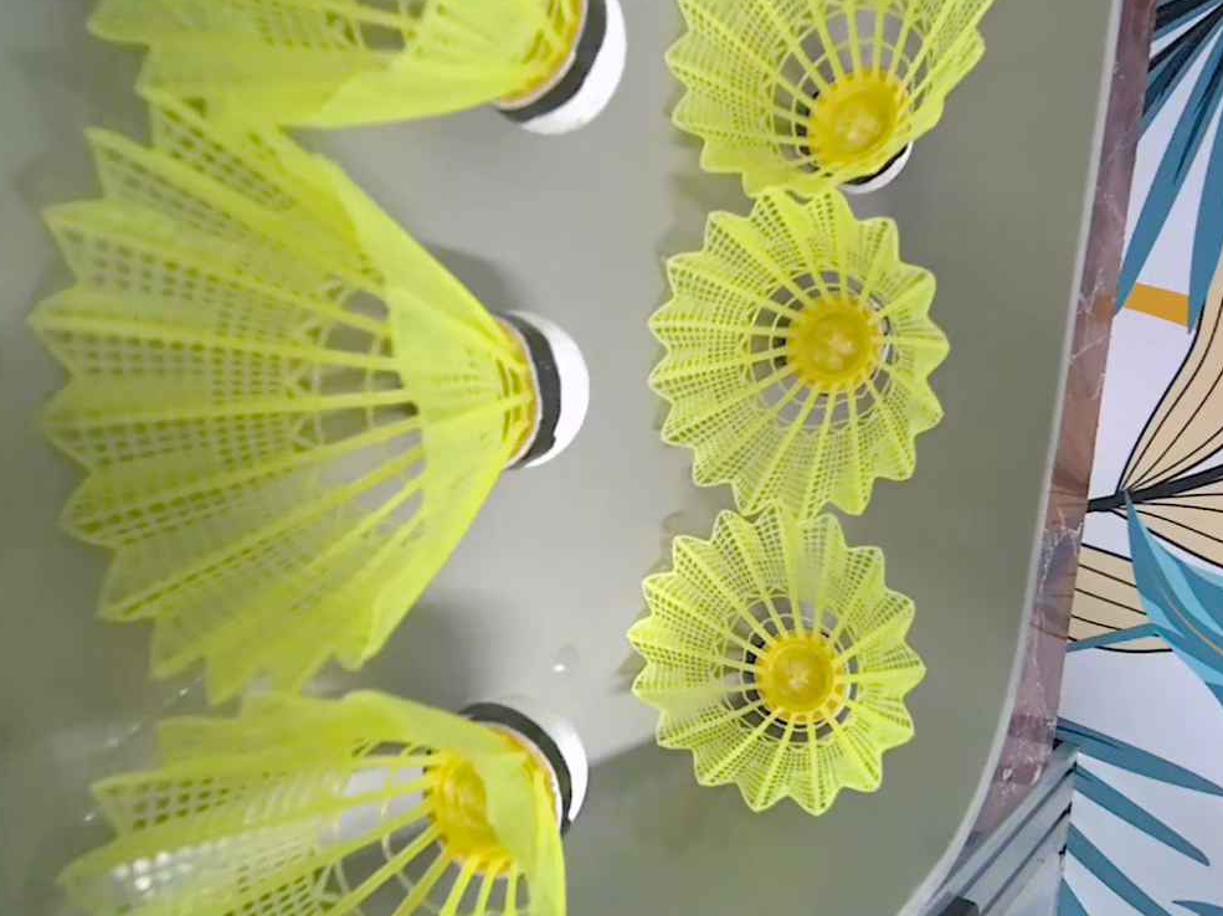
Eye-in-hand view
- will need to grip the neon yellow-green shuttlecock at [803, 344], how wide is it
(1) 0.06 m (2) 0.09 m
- (1)
